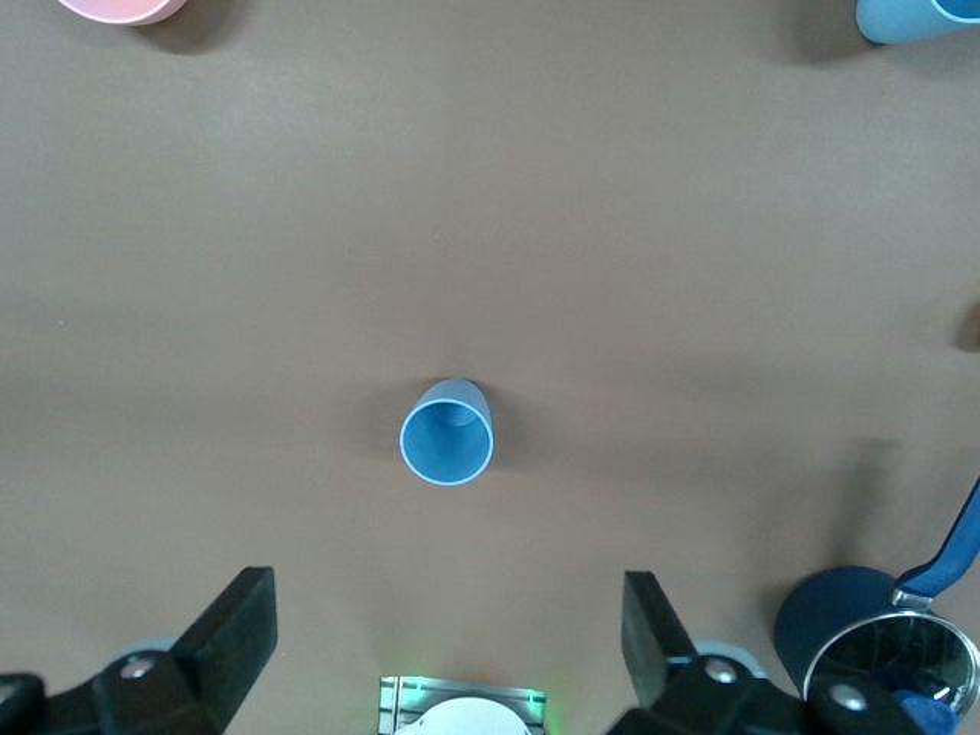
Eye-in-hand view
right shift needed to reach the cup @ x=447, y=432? No
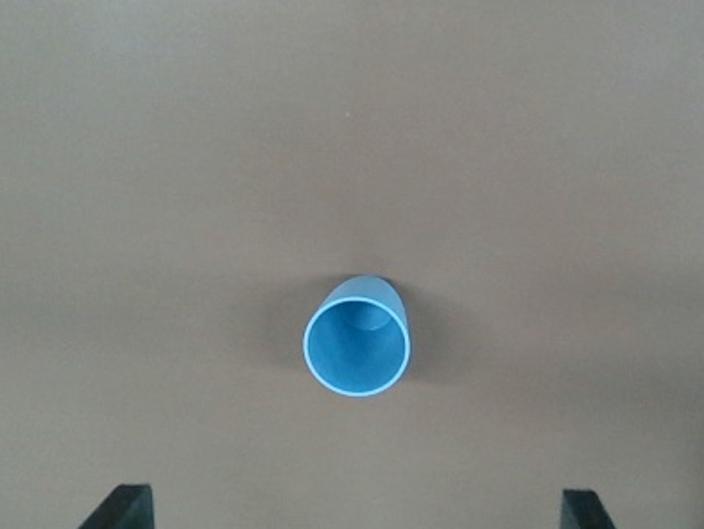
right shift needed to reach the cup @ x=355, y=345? No
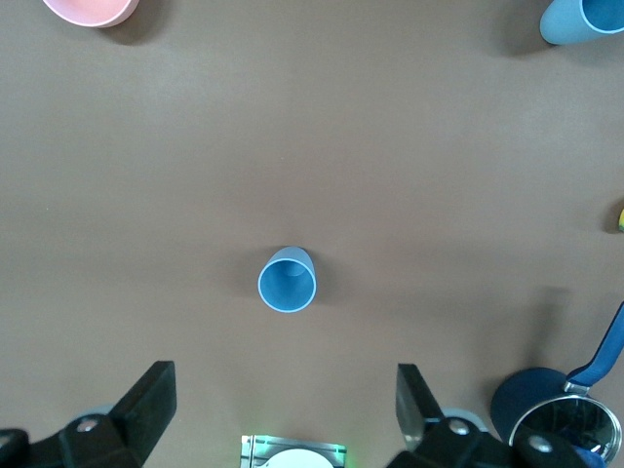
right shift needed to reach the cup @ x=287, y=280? No
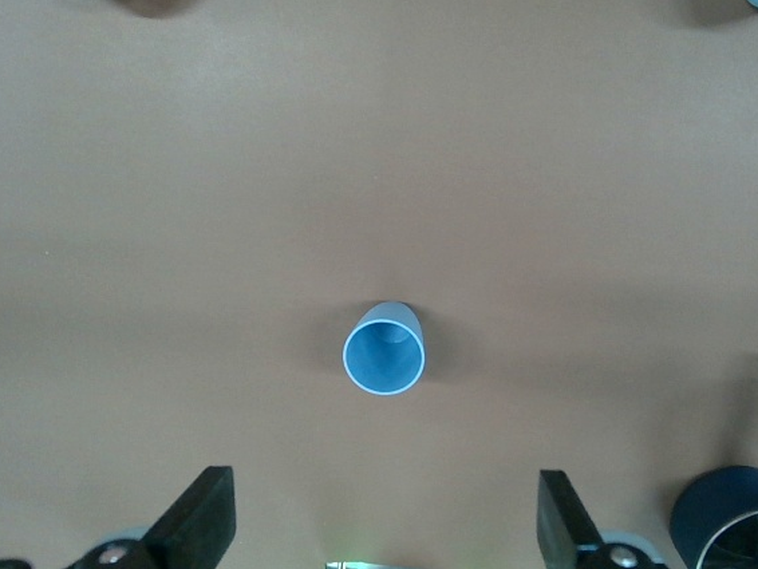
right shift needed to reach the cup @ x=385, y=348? No
